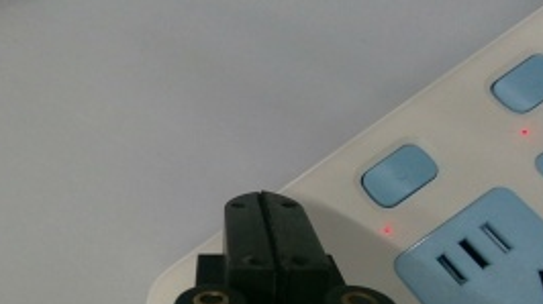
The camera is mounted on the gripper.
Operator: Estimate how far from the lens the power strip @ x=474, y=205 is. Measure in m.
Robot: Roughly 0.105 m
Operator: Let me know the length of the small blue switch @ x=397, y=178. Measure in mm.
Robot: Roughly 18 mm
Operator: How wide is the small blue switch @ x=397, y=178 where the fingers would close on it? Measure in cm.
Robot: Roughly 1.1 cm
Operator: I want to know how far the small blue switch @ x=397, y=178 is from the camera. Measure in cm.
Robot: Roughly 11.1 cm
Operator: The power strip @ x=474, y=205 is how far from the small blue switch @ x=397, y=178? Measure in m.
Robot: Roughly 0.018 m
